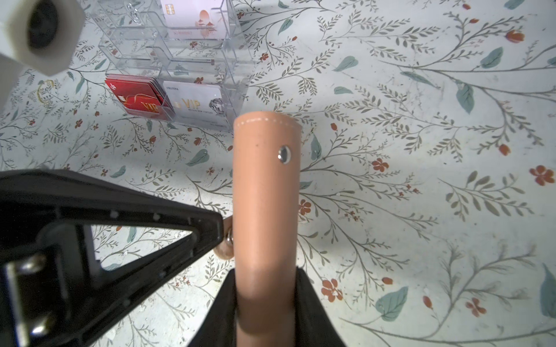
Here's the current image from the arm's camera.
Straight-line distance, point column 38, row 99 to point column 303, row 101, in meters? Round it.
0.54 meters
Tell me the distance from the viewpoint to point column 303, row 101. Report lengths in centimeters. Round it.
25 centimeters
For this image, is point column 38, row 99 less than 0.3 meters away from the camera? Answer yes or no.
no
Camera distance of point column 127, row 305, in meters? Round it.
0.08 meters
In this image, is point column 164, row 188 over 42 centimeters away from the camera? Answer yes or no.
no
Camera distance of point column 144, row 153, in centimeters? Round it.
29 centimeters
